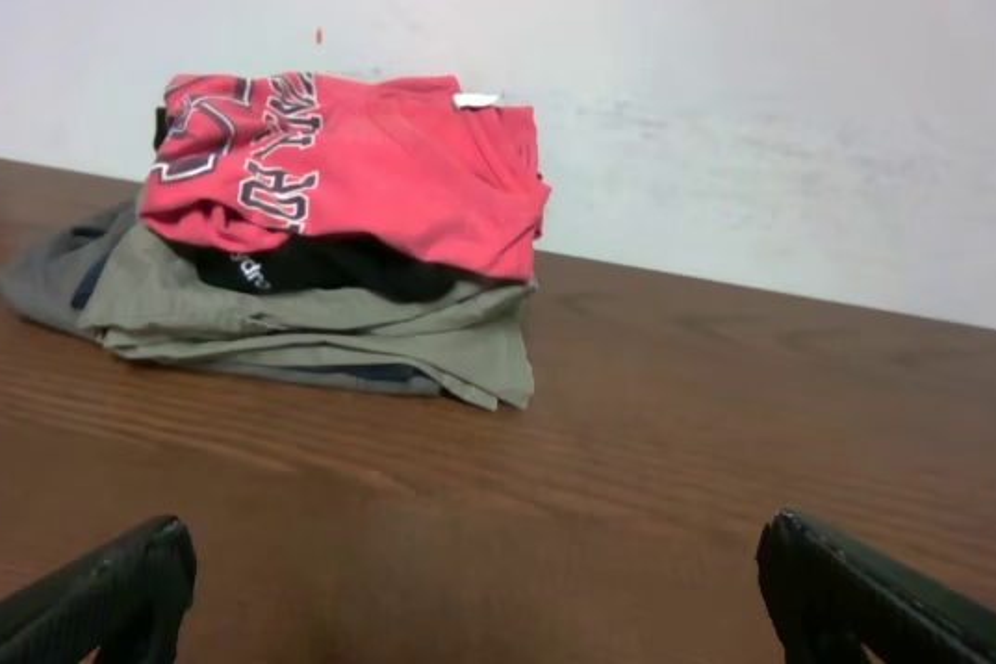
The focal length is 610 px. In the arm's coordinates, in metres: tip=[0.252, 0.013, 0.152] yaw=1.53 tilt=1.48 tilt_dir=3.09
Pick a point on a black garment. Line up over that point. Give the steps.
Black garment: pixel (329, 262)
Going straight down, the gripper lands: below the image
Error right in the image ≈ -0.076 m
Error up in the image ≈ 0.269 m
Image right, in the arm's axes = (cos(yaw), sin(yaw)) = (cos(1.53), sin(1.53)) = (0.041, 0.999)
Image up, in the arm's axes = (-sin(yaw), cos(yaw)) = (-0.999, 0.041)
Move = error right × image right + error up × image up = -0.076 × (0.041, 0.999) + 0.269 × (-0.999, 0.041) = (-0.272, -0.065) m
Goal = tip + move = (0.252, 0.013) + (-0.272, -0.065) = (-0.020, -0.052) m
Length of the move = √((-0.272)² + (-0.065)²) = 0.280 m
Lined up before moving (within 0.02 m)? 0.280 ≥ 0.02, so no
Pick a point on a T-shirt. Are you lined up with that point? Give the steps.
T-shirt: pixel (312, 154)
Going straight down, the gripper lands: below the image
Error right in the image ≈ -0.096 m
Error up in the image ≈ 0.302 m
Image right, in the arm's axes = (cos(yaw), sin(yaw)) = (cos(1.53), sin(1.53)) = (0.041, 0.999)
Image up, in the arm's axes = (-sin(yaw), cos(yaw)) = (-0.999, 0.041)
Move = error right × image right + error up × image up = -0.096 × (0.041, 0.999) + 0.302 × (-0.999, 0.041) = (-0.306, -0.084) m
Goal = tip + move = (0.252, 0.013) + (-0.306, -0.084) = (-0.054, -0.071) m
Length of the move = √((-0.306)² + (-0.084)²) = 0.317 m
Lined up (within 0.02 m)? 0.317 ≥ 0.02, so no
